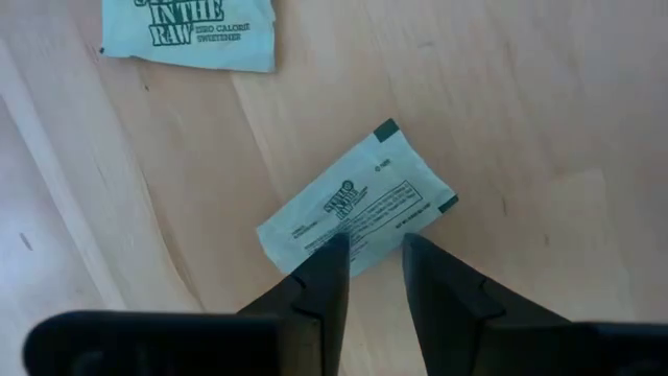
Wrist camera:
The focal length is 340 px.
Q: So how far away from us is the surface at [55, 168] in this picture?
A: 12.5 cm
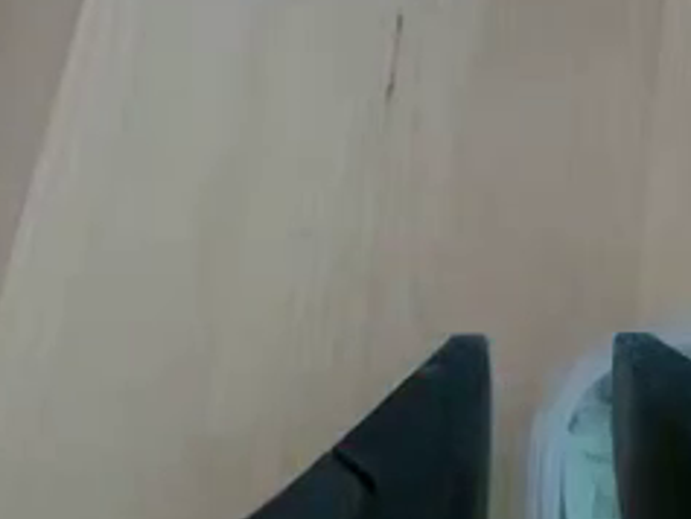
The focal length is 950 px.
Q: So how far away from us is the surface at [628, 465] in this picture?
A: 9.3 cm
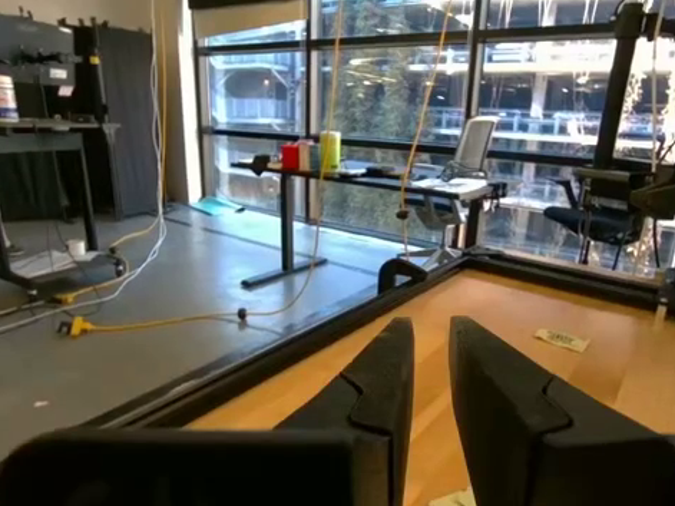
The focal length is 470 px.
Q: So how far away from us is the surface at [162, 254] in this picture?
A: 344.8 cm
